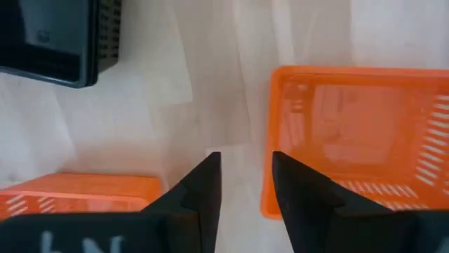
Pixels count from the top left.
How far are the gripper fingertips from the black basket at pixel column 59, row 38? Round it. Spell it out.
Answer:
Twenty-one centimetres.
